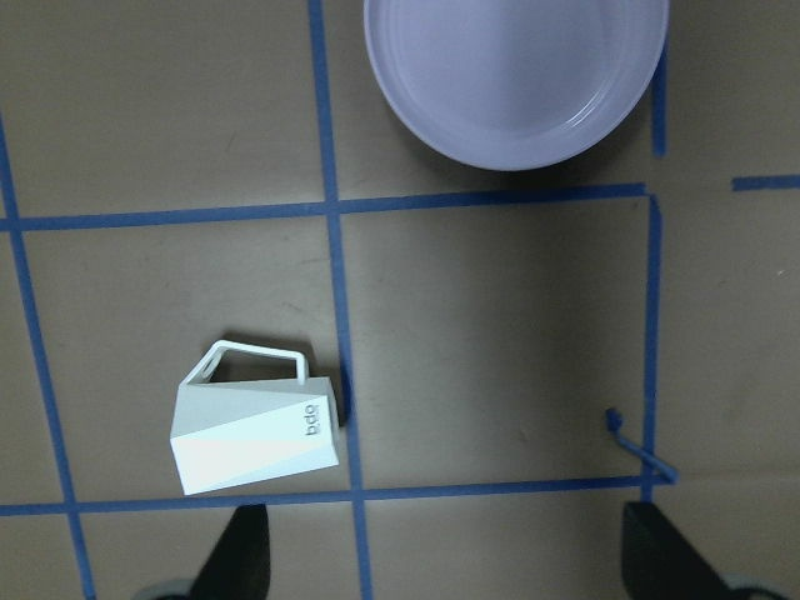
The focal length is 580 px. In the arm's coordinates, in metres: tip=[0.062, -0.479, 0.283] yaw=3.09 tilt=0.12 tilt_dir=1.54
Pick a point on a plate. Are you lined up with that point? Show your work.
Plate: at (504, 84)
Spot straight below the gripper: (418, 293)
Offset right in the picture ≈ 0.060 m
Offset up in the picture ≈ 0.149 m
Picture right, in the arm's axes = (cos(yaw), sin(yaw)) = (cos(3.09), sin(3.09)) = (-0.999, 0.052)
Picture up, in the arm's axes = (-sin(yaw), cos(yaw)) = (-0.052, -0.999)
Move = offset right * picture right + offset up * picture up = 0.060 * (-0.999, 0.052) + 0.149 * (-0.052, -0.999) = (-0.068, -0.146) m
New position = tip + move = (0.062, -0.479) + (-0.068, -0.146) = (-0.006, -0.625) m
Distance to move = sqrt((-0.068)^2 + (-0.146)^2) = 0.161 m
Lined up (within 0.02 m)? 0.161 >= 0.02, so no
